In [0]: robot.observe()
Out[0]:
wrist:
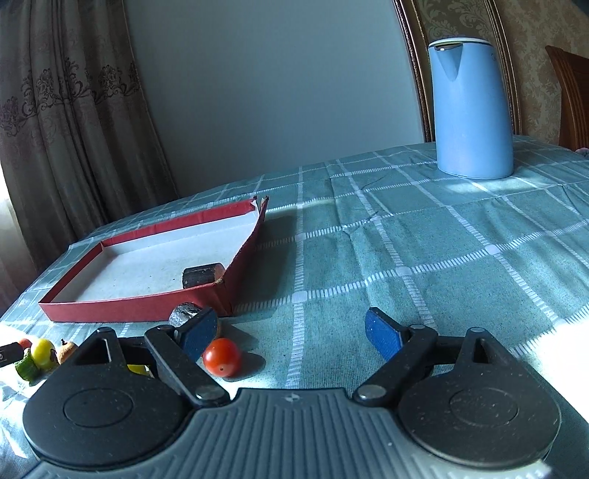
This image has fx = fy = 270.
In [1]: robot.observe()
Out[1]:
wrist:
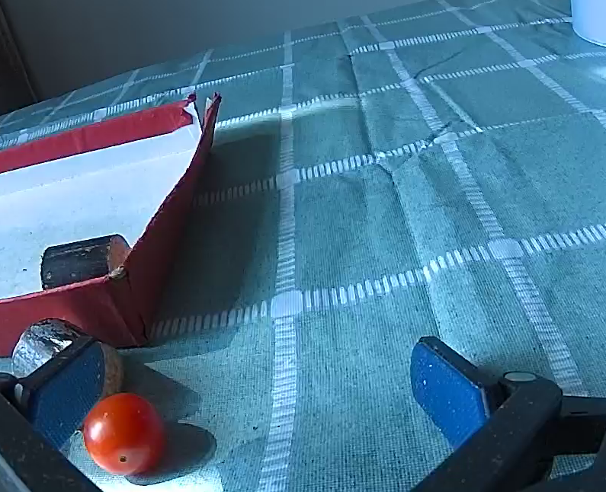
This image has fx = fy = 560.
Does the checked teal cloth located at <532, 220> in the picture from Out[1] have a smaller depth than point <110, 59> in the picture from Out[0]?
Yes.
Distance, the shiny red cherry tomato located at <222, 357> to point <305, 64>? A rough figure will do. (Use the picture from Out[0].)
1097 mm.
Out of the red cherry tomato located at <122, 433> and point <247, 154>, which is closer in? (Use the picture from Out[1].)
The red cherry tomato located at <122, 433>.
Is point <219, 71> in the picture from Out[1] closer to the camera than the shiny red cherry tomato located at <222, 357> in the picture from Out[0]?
No.
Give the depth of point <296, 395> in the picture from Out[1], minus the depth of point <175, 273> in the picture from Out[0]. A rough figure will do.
-128 mm.
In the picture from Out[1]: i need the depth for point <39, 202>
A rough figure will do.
360 mm.
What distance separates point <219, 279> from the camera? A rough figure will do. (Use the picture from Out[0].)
213 mm.
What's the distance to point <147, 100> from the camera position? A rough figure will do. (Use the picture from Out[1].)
492 mm.
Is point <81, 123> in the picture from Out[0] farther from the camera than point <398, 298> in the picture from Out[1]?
Yes.
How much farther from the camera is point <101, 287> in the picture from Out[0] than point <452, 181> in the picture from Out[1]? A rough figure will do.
60 mm.
